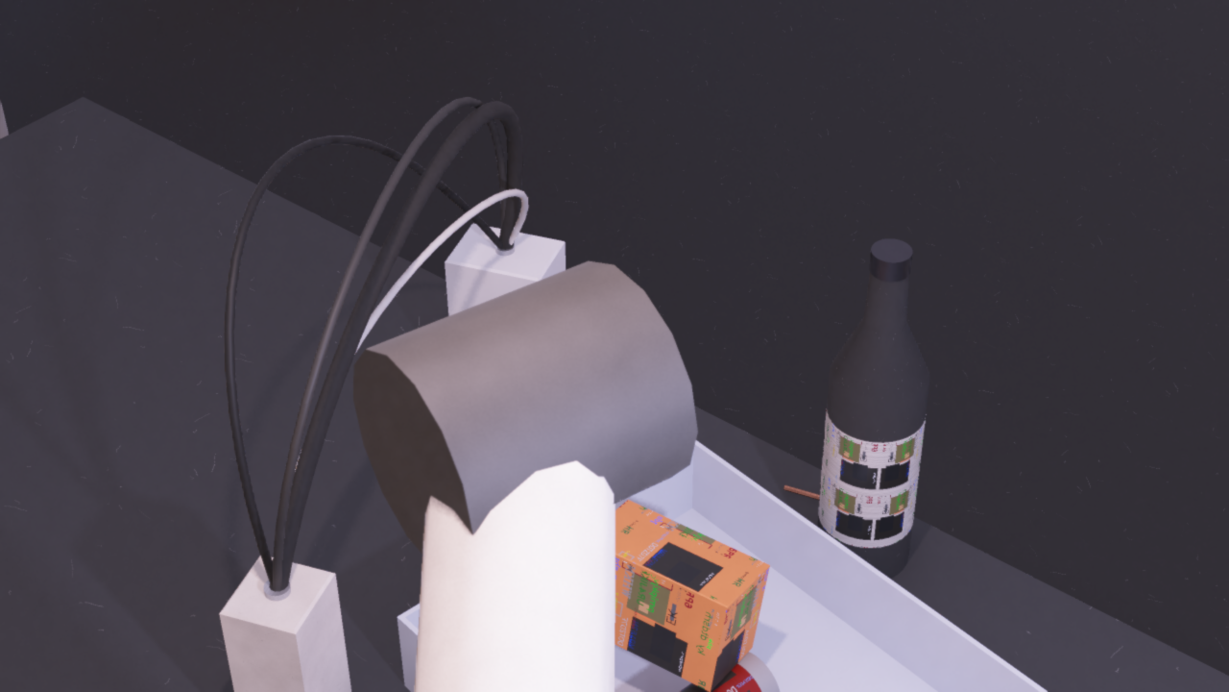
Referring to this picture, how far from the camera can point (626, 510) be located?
1.430 metres

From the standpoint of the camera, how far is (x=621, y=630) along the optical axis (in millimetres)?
1406

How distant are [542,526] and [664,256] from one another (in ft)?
8.081

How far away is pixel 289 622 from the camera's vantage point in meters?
1.343

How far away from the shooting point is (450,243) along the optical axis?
319.4cm

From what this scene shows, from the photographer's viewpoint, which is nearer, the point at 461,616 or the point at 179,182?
the point at 461,616

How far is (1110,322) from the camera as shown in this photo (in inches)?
118.60

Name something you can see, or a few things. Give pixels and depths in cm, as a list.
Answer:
- box [683,596]: 136.3 cm

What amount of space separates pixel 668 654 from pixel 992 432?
1511mm

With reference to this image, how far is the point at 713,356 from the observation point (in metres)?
2.955

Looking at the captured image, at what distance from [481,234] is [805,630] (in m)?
0.454

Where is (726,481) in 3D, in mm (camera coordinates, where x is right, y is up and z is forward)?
(90, -110, 1565)

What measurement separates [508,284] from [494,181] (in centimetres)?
170.0

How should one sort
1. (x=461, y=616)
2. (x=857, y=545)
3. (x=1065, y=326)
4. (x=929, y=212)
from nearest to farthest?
(x=461, y=616)
(x=857, y=545)
(x=1065, y=326)
(x=929, y=212)

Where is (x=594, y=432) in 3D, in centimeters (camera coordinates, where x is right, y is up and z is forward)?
(-0.7, -3.2, 72.5)

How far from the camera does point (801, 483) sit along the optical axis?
1.650 metres

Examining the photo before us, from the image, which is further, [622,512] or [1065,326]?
[1065,326]

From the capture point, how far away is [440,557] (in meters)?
0.717
